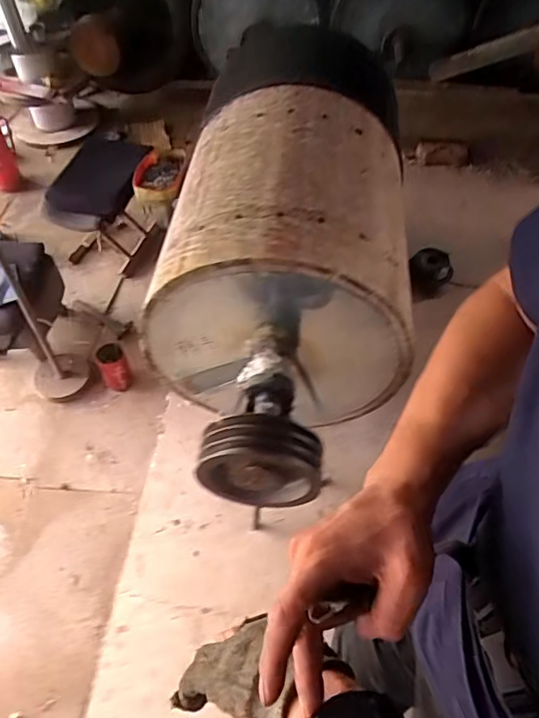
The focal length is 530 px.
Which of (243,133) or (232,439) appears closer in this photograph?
(232,439)

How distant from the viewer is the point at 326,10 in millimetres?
2160

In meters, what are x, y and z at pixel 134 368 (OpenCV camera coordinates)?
(-0.400, 0.028, 1.576)

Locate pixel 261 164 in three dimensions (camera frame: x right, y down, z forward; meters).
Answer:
(-0.016, -0.416, 1.134)

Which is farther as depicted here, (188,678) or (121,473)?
(121,473)

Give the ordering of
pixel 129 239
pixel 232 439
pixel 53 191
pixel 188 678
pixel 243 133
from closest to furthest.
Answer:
pixel 188 678
pixel 232 439
pixel 243 133
pixel 53 191
pixel 129 239

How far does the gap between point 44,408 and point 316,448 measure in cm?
92.9

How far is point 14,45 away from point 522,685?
2397 millimetres

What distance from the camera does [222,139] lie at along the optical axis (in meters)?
1.268

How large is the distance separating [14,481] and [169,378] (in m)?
0.551

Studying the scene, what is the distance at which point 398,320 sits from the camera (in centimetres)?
104.6

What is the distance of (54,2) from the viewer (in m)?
2.141

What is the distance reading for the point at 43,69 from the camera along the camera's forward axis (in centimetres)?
213.8

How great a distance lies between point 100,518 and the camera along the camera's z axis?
4.517ft

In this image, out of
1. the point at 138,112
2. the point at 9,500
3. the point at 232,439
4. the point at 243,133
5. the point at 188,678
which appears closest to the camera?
the point at 188,678

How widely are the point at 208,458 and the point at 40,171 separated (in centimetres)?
182.6

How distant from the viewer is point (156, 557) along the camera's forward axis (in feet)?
4.303

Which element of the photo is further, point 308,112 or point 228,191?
point 308,112

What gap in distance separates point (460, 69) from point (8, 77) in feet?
5.947

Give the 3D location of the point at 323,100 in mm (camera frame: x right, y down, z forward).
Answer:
(131, -629, 1291)

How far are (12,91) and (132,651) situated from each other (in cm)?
208.7

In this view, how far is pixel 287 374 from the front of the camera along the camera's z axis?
1.128 meters

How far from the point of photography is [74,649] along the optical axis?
1.207 meters
